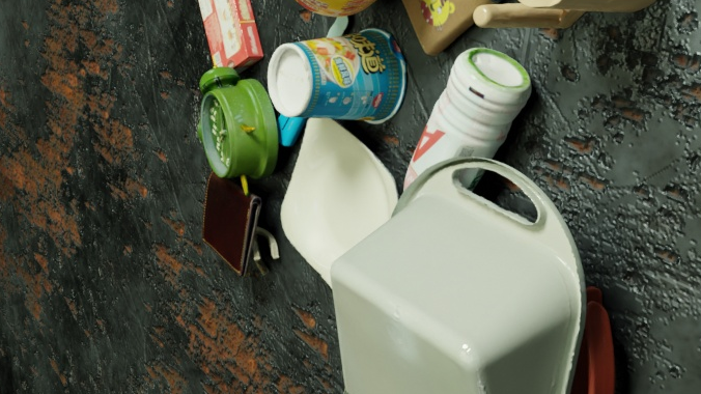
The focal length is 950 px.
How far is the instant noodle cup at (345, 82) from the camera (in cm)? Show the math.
Edges: (266, 76), (407, 76)
Actual span across the view: about 13.7 cm
Span in pixels = 407 - 266 = 141 px
Depth = focal length * actual span / span in pixels = 950 * 13.7 / 141 = 92.3 cm
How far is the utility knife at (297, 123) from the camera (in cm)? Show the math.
Edges: (337, 17), (281, 145)
Actual span across the view: about 15.1 cm
Span in pixels = sqrt((337 - 281)^2 + (145 - 17)^2) = 140 px
Depth = focal length * actual span / span in pixels = 950 * 15.1 / 140 = 102.5 cm
